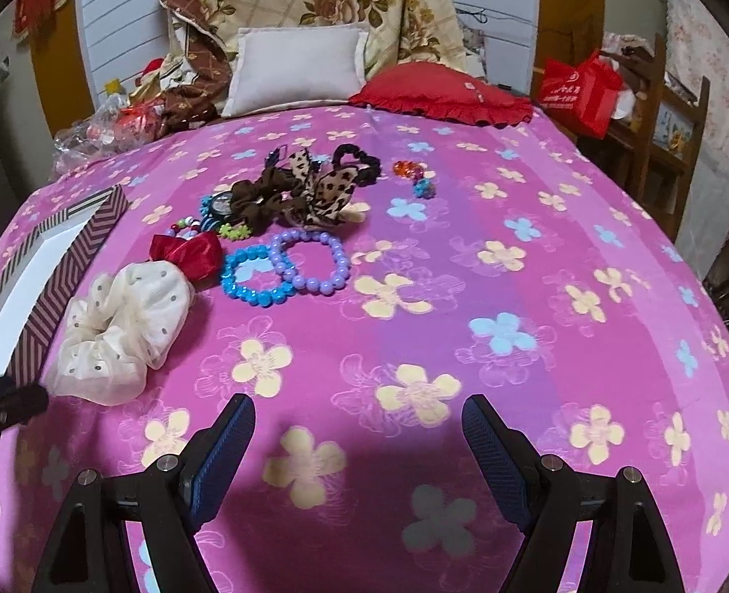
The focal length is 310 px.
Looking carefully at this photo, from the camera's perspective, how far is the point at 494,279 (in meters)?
0.221

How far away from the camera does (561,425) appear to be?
0.142 meters

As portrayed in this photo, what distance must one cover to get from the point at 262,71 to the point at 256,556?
1.008 metres

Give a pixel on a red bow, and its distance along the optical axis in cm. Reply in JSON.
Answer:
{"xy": [190, 254], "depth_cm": 21.1}

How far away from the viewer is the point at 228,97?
0.722 metres

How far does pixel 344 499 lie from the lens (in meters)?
0.123

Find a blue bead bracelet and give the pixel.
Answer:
(255, 279)

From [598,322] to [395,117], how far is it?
495 mm

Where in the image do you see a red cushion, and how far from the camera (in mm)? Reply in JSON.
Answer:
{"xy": [447, 93], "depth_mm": 508}

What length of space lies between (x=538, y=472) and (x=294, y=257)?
215mm

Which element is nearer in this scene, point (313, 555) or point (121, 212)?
point (313, 555)

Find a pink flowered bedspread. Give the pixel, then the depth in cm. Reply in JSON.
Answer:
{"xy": [452, 282], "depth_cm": 21.9}

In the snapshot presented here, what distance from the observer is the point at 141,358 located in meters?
0.144

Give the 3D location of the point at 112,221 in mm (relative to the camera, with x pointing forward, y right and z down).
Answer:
(294, -322, -104)

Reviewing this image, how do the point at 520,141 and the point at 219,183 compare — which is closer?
the point at 219,183

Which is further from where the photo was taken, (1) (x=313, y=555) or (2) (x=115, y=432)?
(2) (x=115, y=432)

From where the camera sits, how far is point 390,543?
0.354 feet

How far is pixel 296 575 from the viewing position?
3.75 inches

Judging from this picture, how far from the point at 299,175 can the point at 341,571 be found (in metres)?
0.314

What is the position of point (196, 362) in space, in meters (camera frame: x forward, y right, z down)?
(0.173, -0.107, 0.041)

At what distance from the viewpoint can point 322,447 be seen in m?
0.141

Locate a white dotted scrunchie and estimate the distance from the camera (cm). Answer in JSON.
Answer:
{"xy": [124, 327], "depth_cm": 14.5}

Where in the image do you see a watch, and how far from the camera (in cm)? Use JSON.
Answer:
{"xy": [222, 206], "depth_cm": 26.7}
